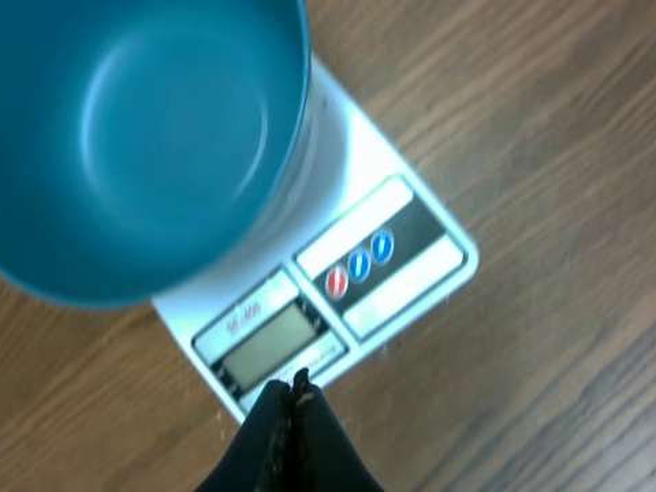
What's the z-distance of the spot at (x=600, y=167) from the camera? -> 22 centimeters
Of the two, the spot at (x=567, y=47) and the spot at (x=43, y=459), which is closest to the camera? -> The spot at (x=567, y=47)
What's the camera's distance to the spot at (x=447, y=157)? -> 23 centimeters
Find the distance between the spot at (x=510, y=375) and the camera. -> 22 centimeters
Find the real distance, not the image one, between the spot at (x=510, y=375) and the spot at (x=43, y=459). -> 29 centimeters
How far is the spot at (x=399, y=334) from me, looking through this camera? -> 23 centimeters
